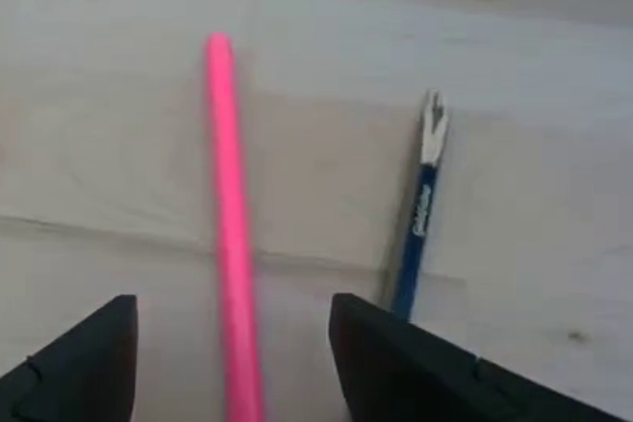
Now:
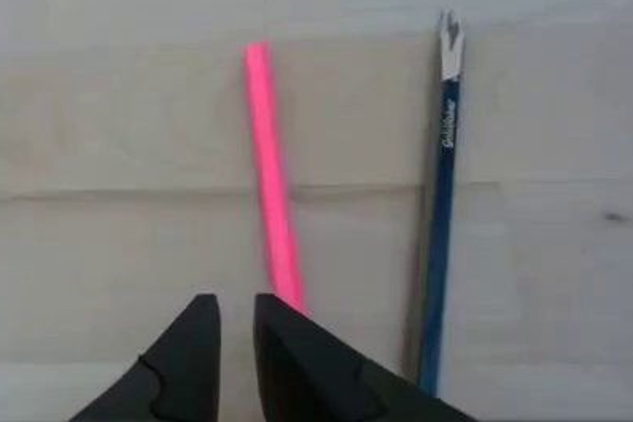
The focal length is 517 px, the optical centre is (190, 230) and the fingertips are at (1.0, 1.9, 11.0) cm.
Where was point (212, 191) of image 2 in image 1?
[161, 241]
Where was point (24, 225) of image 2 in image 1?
out of view
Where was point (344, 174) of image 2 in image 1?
[305, 244]
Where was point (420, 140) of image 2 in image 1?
[389, 223]
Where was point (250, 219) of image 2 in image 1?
[199, 277]
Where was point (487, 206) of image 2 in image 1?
[448, 302]
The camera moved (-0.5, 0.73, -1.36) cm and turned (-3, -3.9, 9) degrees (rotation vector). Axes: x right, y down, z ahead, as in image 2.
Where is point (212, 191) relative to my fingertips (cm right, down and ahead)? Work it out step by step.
In image 1: (161, 241)
Lens distortion: small
With the camera's turn undone = (161, 241) rotated by (3, 3.9, -9) degrees = (196, 216)
Parallax in y = 216 - 191 = 25 px
Pixels from centre = 216 - 230 = -14 px
Depth = (focal length · move down - pixels from centre · move ahead) / parallax = (517 · 0.73 - (-14) · (-1.36)) / 25 = (377.41 - 19.04) / 25 = 358.37 / 25 = 14.3 cm
Right of the camera = (x - centre x) · depth / focal length = (212 - 190) · 14.3 / 517 = 0.6 cm
Down from the camera = (y - centre y) · depth / focal length = (191 - 230) · 14.3 / 517 = -1.1 cm
From the fingertips = (right, down, depth) - fingertips = (0.6, -1.1, 14.3) - (1.0, 1.9, 11.0) = (-0.4, -3.0, 3.3) cm
Between the fingers? no
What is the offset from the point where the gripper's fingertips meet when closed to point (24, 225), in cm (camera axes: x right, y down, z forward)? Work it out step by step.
In image 1: out of view, so can't triangulate
Depth by eye ≈ 14.8 cm
Right of the camera = (x - centre x) · depth / focal length = (24 - 190) · 14.8 / 517 = -4.8 cm
Down from the camera = (y - centre y) · depth / focal length = (225 - 230) · 14.8 / 517 = -0.1 cm
From the fingertips = (right, down, depth) - fingertips = (-4.8, -0.1, 14.8) - (1.0, 1.9, 11.0) = (-5.8, -2.0, 3.8) cm
Between the fingers? no
